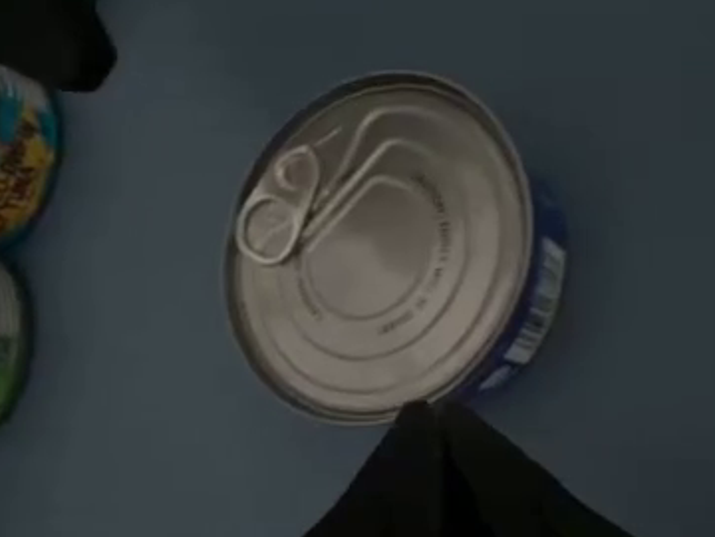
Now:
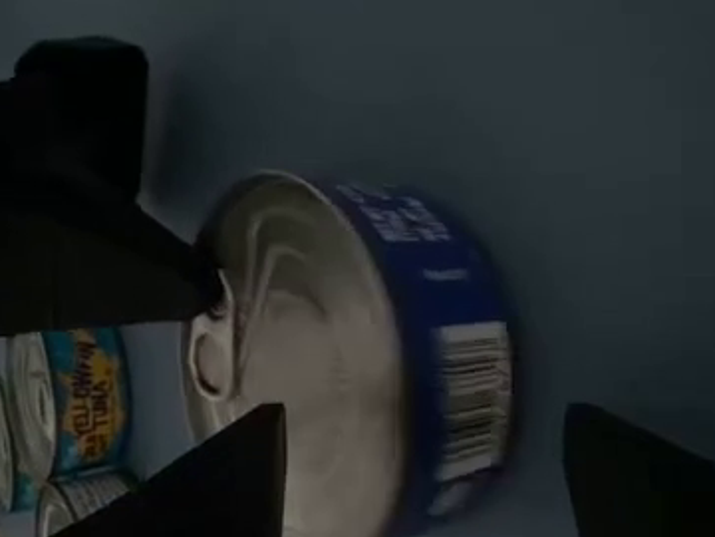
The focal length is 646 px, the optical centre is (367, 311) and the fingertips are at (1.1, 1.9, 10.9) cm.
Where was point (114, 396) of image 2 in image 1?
[35, 187]
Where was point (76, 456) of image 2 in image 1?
out of view
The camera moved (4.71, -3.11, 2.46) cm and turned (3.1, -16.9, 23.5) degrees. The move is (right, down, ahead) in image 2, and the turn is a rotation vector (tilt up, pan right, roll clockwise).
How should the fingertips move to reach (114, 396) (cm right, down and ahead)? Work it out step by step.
Match in image 1: (35, 187)
Lens distortion: small
Without the rotation = (35, 187) rotated by (-3.1, 16.9, -23.5) degrees = (234, 324)
Disparity in x = 234 − 114 = 120 px
Pixels from centre = 234 − 367 = -133 px
Depth = (focal length × move right − pixels from centre × move ahead) ÷ disparity = (646 × 4.71 − (-133) × 2.46) ÷ 120 = (3042.66 − (-327.18)) ÷ 120 = 3369.84 ÷ 120 = 28.1 cm
Right of the camera = (x − centre x) × depth ÷ focal length = (114 − 367) × 28.1 ÷ 646 = -11.0 cm
Down from the camera = (y − centre y) × depth ÷ focal length = (396 − 311) × 28.1 ÷ 646 = 3.7 cm
Offset = (right, down, depth) − fingertips = (-11.0, 3.7, 28.1) − (1.1, 1.9, 10.9) = (-12.1, 1.8, 17.2) cm
If I closed now, would that point be between the fingertips? no
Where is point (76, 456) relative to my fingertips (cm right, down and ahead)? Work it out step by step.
Match in image 1: out of view, so can't triangulate
Depth by eye ≈ 28.0 cm
Right of the camera = (x − centre x) × depth ÷ focal length = (76 − 367) × 28.0 ÷ 646 = -12.6 cm
Down from the camera = (y − centre y) × depth ÷ focal length = (456 − 311) × 28.0 ÷ 646 = 6.3 cm
Offset = (right, down, depth) − fingertips = (-12.6, 6.3, 28.0) − (1.1, 1.9, 10.9) = (-13.7, 4.4, 17.1) cm
If I closed now, would that point be between the fingertips? no
